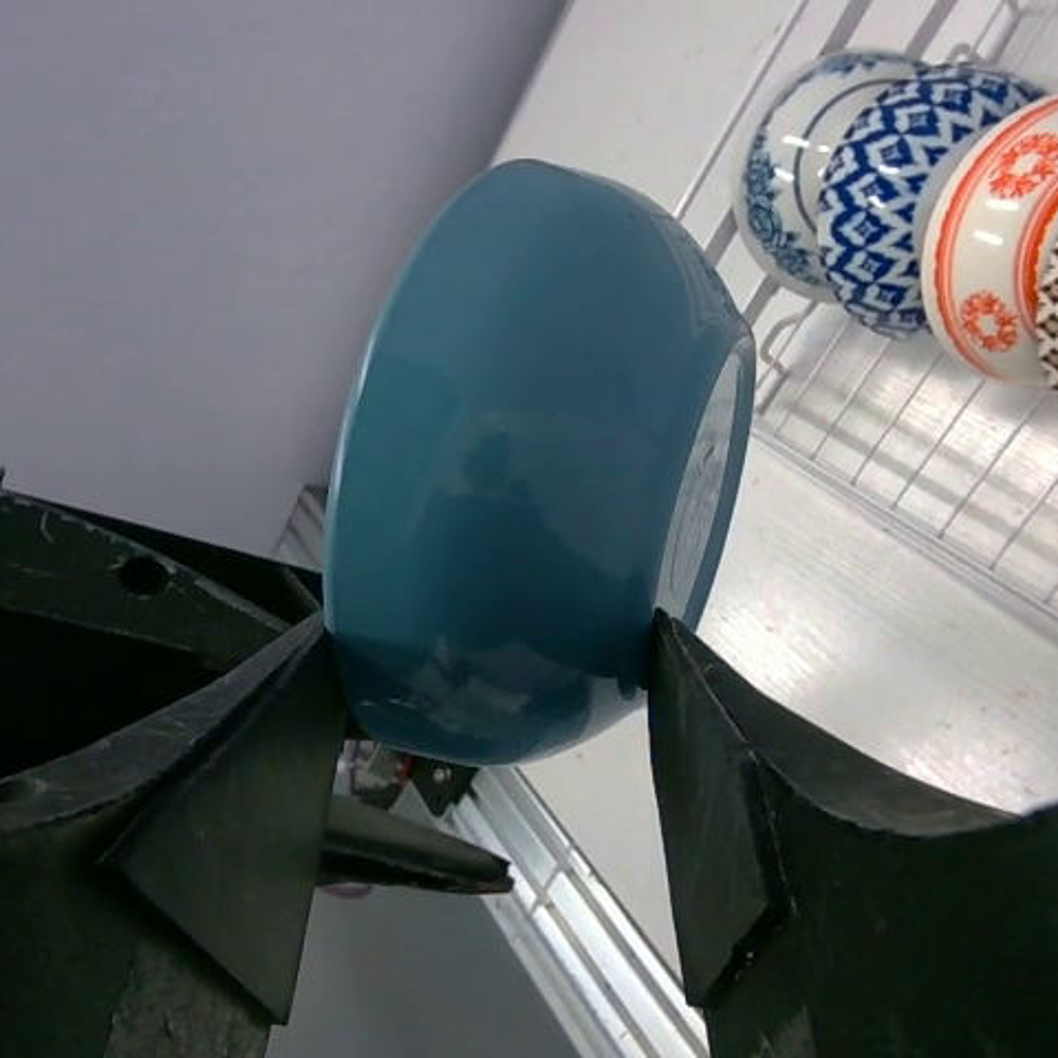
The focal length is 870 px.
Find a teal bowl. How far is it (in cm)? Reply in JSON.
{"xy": [510, 441], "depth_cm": 12.2}
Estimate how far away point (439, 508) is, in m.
0.121
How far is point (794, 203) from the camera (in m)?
0.394
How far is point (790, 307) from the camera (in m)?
0.529
